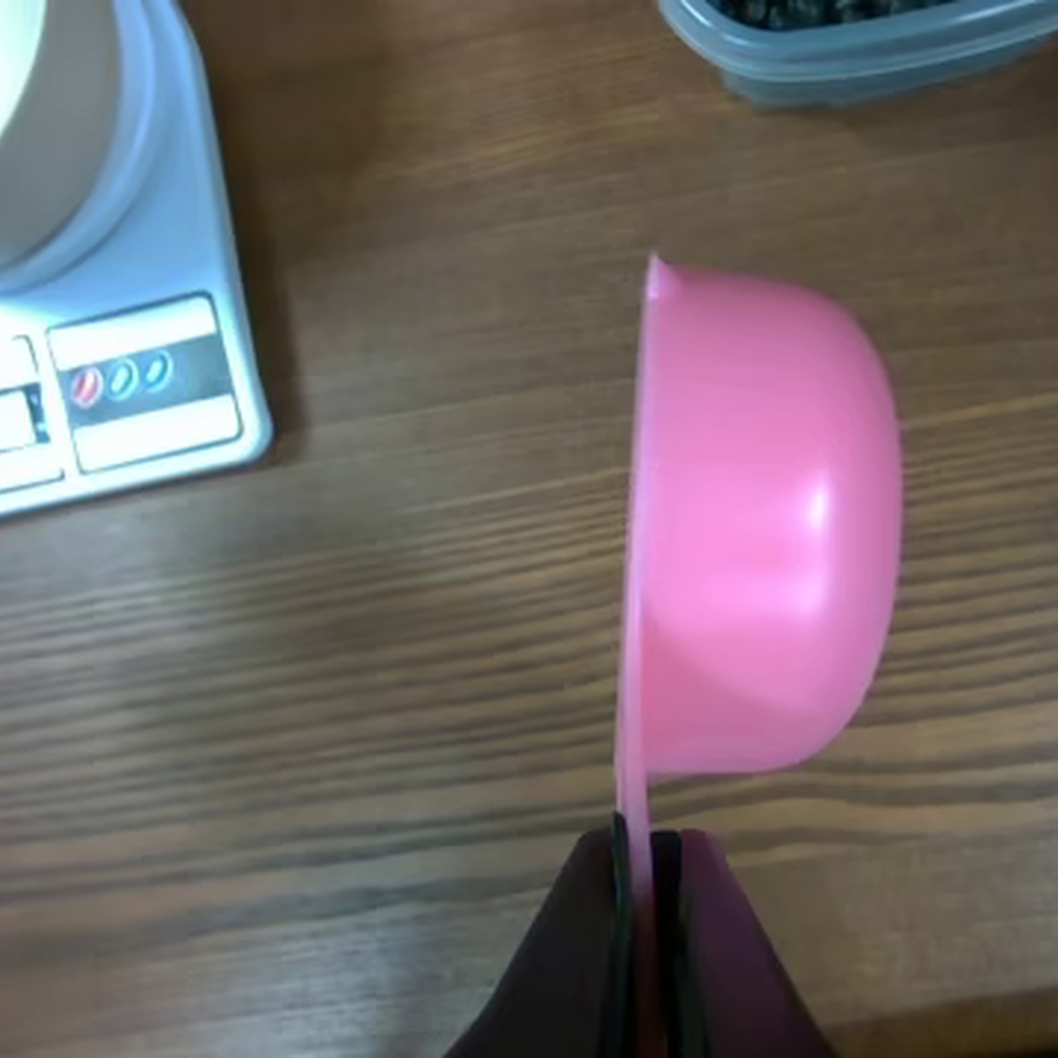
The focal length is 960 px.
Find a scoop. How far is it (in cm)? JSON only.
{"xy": [765, 445], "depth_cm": 9.7}
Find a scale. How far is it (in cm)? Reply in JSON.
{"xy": [54, 371], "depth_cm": 35.2}
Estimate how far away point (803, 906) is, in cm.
34.2
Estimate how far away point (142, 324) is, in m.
0.347
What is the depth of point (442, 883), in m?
0.355
